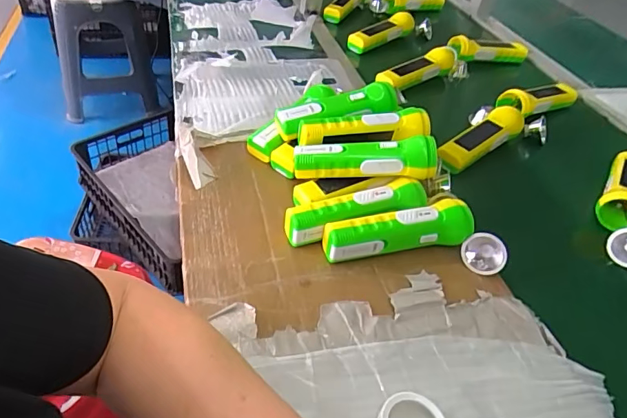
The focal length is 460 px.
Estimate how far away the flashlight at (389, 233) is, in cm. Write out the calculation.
Edges: (323, 251), (473, 217)
Real size ≈ 16.6 cm
Apparent size = sqrt((473 - 323)^2 + (251 - 217)^2) = 154 px
Depth = focal length * real size / apparent size = 460 * 16.6 / 154 = 49.6 cm
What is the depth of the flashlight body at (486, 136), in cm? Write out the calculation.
Edges: (441, 163), (520, 112)
Real size ≈ 12.8 cm
Apparent size = sqrt((520 - 441)^2 + (163 - 112)^2) = 94 px
Depth = focal length * real size / apparent size = 460 * 12.8 / 94 = 62.6 cm
